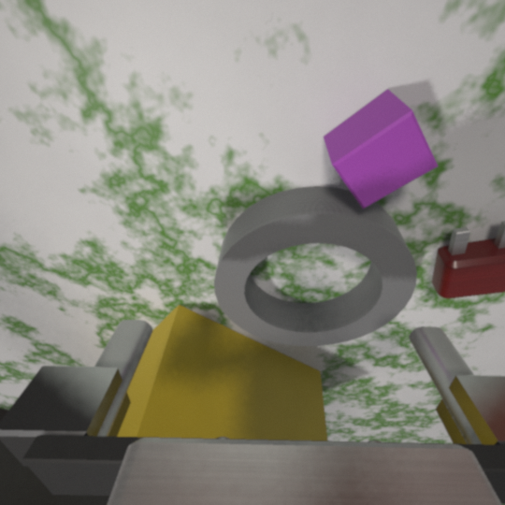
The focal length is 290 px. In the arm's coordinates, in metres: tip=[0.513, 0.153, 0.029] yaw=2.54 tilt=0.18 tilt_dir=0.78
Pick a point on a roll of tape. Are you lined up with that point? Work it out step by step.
Roll of tape: at (310, 225)
Going straight down, the gripper lands at: (280, 234)
Offset right in the image ≈ 0.012 m
Offset up in the image ≈ 0.025 m
Image right, in the arm's axes = (cos(yaw), sin(yaw)) = (cos(2.54), sin(2.54)) = (-0.824, 0.566)
Image up, in the arm's axes = (-sin(yaw), cos(yaw)) = (-0.566, -0.824)
Move = offset right × image right + offset up × image up = 0.012 × (-0.824, 0.566) + 0.025 × (-0.566, -0.824) = (-0.024, -0.014) m
Target = tip + move = (0.513, 0.153) + (-0.024, -0.014) = (0.489, 0.139) m
Distance to move = √((-0.024)² + (-0.014)²) = 0.028 m
Lined up (within 0.02 m)? 0.028 ≥ 0.02, so no
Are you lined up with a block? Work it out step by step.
Block: at (379, 149)
Going straight down, the gripper lands at: (280, 234)
Offset right in the image ≈ 0.029 m
Offset up in the image ≈ 0.064 m
Image right, in the arm's axes = (cos(yaw), sin(yaw)) = (cos(2.54), sin(2.54)) = (-0.824, 0.566)
Image up, in the arm's axes = (-sin(yaw), cos(yaw)) = (-0.566, -0.824)
Move = offset right × image right + offset up × image up = 0.029 × (-0.824, 0.566) + 0.064 × (-0.566, -0.824) = (-0.060, -0.036) m
Target = tip + move = (0.513, 0.153) + (-0.060, -0.036) = (0.453, 0.117) m
Distance to move = √((-0.060)² + (-0.036)²) = 0.070 m
Lined up (within 0.02 m)? 0.070 ≥ 0.02, so no
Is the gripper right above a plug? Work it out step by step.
Plug: at (477, 263)
Going straight down, the gripper lands at: (280, 234)
Offset right in the image ≈ 0.102 m
Offset up in the image ≈ 0.001 m
Image right, in the arm's axes = (cos(yaw), sin(yaw)) = (cos(2.54), sin(2.54)) = (-0.824, 0.566)
Image up, in the arm's axes = (-sin(yaw), cos(yaw)) = (-0.566, -0.824)
Move = offset right × image right + offset up × image up = 0.102 × (-0.824, 0.566) + 0.001 × (-0.566, -0.824) = (-0.085, 0.057) m
Target = tip + move = (0.513, 0.153) + (-0.085, 0.057) = (0.428, 0.210) m
Distance to move = √((-0.085)² + 0.057²) = 0.102 m
Lined up (within 0.02 m)? 0.102 ≥ 0.02, so no
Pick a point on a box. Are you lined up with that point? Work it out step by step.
Box: at (221, 386)
Going straight down, the gripper lands at: (280, 234)
Offset right in the image ≈ -0.033 m
Offset up in the image ≈ -0.097 m
Image right, in the arm's axes = (cos(yaw), sin(yaw)) = (cos(2.54), sin(2.54)) = (-0.824, 0.566)
Image up, in the arm's axes = (-sin(yaw), cos(yaw)) = (-0.566, -0.824)
Move = offset right × image right + offset up × image up = -0.033 × (-0.824, 0.566) + (-0.097) × (-0.566, -0.824) = (0.082, 0.061) m
Target = tip + move = (0.513, 0.153) + (0.082, 0.061) = (0.595, 0.214) m
Distance to move = √(0.082² + 0.061²) = 0.102 m
Lined up (within 0.02 m)? 0.102 ≥ 0.02, so no
